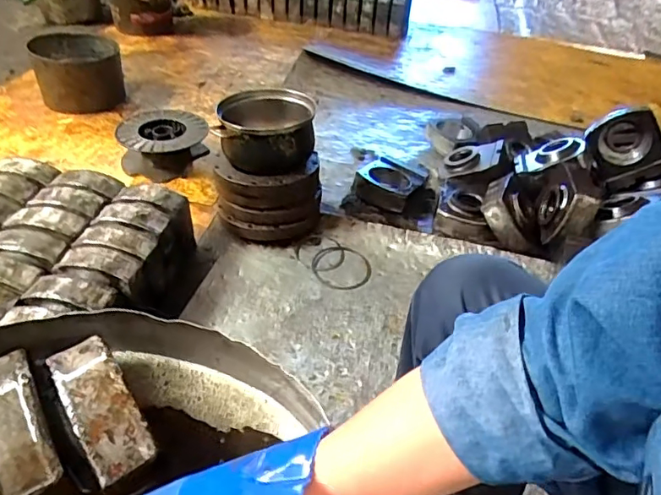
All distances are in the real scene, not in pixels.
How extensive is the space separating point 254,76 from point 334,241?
3.662 feet

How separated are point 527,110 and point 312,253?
1449 millimetres

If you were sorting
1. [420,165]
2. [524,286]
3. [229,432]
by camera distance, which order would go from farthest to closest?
[420,165] → [229,432] → [524,286]

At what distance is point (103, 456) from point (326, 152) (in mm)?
1302

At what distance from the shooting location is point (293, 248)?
1.29 m

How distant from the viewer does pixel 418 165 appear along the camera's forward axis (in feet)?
5.53

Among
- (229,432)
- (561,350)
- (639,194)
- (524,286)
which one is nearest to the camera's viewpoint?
(561,350)

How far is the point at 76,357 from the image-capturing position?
0.57m

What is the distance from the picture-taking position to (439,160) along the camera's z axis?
170.4cm

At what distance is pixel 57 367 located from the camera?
0.56 m

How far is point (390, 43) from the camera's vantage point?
2519 mm

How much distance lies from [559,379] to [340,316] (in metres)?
0.88

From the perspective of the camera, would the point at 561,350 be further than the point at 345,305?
No

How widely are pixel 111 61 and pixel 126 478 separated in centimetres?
167.2

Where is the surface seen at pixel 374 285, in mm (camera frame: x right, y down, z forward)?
(102, 90, 1246)

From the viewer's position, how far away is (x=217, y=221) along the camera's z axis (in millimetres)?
1320

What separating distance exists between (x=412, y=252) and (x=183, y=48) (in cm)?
165.1

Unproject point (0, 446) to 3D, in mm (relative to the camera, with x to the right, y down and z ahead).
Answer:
(-304, 184, 488)

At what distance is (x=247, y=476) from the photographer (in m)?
0.37

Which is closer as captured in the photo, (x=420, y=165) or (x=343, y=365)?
(x=343, y=365)

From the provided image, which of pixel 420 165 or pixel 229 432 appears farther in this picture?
pixel 420 165

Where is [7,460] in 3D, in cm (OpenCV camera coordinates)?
(-29.5, 19.5, 48.3)

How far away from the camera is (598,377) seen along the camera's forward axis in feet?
0.86
